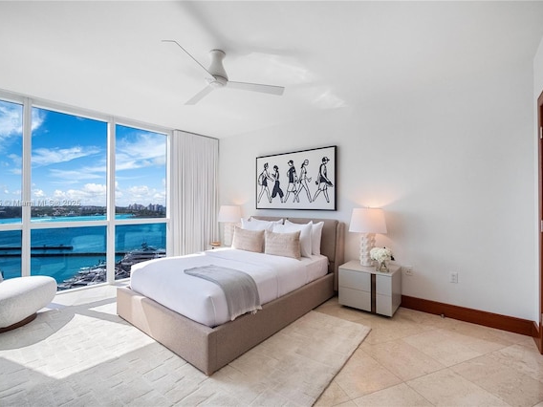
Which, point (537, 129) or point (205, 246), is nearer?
point (537, 129)

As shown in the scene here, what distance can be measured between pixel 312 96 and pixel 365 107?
0.78 meters

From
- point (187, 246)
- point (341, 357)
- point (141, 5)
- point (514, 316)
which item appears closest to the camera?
point (141, 5)

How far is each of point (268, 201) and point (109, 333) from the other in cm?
288

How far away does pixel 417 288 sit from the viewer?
10.7ft

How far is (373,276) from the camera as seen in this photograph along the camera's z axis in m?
3.05

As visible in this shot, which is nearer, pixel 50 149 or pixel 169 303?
pixel 169 303

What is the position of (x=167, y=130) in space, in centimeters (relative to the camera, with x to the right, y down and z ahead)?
(-188, -132, 477)

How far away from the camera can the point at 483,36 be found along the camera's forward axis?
7.24 feet

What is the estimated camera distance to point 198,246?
5.09 metres

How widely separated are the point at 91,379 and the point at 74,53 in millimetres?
2697

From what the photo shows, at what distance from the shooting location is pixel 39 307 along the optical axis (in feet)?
9.07

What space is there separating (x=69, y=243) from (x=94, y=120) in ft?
6.22

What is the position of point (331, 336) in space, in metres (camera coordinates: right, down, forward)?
(0.57, 1.27, 2.56)

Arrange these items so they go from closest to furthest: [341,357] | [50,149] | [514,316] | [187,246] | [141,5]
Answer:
1. [141,5]
2. [341,357]
3. [514,316]
4. [50,149]
5. [187,246]

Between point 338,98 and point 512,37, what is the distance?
5.38 feet

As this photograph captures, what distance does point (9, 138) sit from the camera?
3.30 meters

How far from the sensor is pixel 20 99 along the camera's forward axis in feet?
10.8

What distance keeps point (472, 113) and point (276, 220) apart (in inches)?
110

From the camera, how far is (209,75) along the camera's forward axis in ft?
7.69

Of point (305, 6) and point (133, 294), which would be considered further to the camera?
point (133, 294)

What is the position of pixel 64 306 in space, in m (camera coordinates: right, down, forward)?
(-2.55, 1.26, 3.21)

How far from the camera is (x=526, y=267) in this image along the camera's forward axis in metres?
2.67
